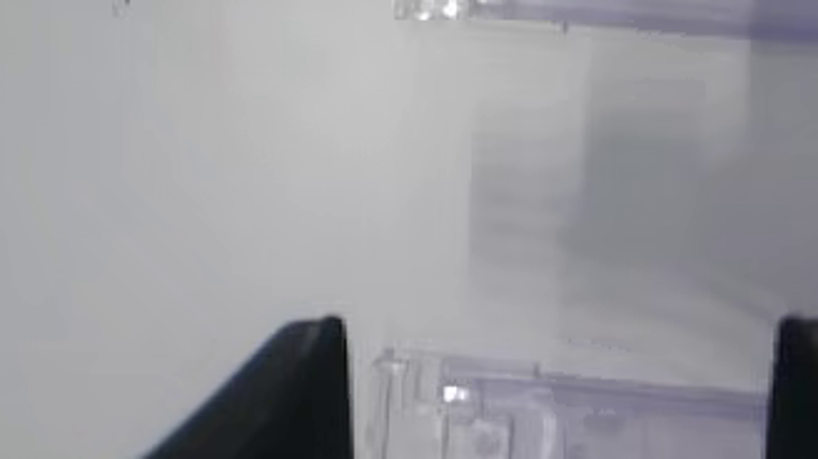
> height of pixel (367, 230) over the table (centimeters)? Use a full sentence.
Measured up from the table, pixel (367, 230) is at 0.0 cm.
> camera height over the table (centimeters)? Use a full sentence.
The camera is 26.9 cm above the table.
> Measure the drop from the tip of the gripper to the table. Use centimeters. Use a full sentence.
The fingertips are 15.1 cm off the table.
